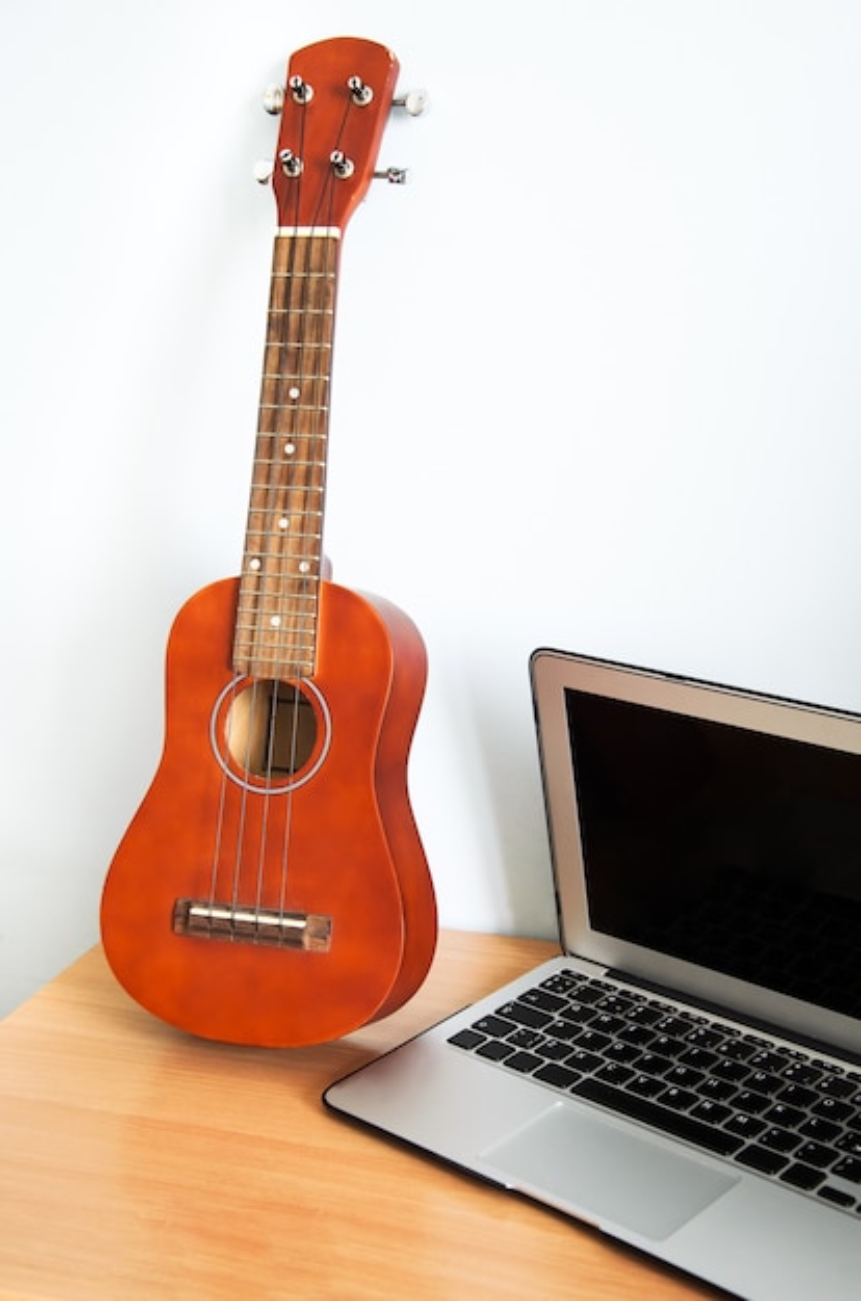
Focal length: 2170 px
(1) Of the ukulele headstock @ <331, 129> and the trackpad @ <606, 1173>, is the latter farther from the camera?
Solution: No
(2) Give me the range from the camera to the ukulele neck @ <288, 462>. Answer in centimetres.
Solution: Roughly 108.5cm
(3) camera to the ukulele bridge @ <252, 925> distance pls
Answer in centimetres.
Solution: Roughly 105.3cm
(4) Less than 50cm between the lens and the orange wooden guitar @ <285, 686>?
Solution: No
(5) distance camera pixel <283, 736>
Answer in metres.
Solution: Roughly 1.096m
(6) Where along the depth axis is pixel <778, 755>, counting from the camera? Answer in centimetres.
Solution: Roughly 100.7cm
